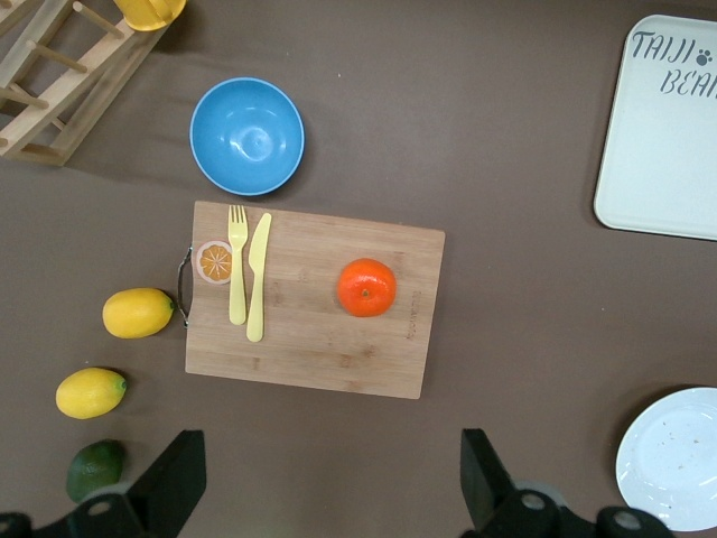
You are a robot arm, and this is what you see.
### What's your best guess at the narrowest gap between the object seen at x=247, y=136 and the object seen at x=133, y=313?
158 mm

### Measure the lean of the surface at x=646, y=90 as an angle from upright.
90 degrees

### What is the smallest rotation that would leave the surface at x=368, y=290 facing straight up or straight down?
2 degrees

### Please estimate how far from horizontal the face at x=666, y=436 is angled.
2 degrees

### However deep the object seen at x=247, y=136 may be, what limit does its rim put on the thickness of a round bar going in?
123 mm

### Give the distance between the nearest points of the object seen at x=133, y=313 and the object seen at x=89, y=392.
61 mm

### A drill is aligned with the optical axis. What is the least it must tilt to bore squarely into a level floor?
8 degrees

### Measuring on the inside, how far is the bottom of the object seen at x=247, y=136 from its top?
41 mm

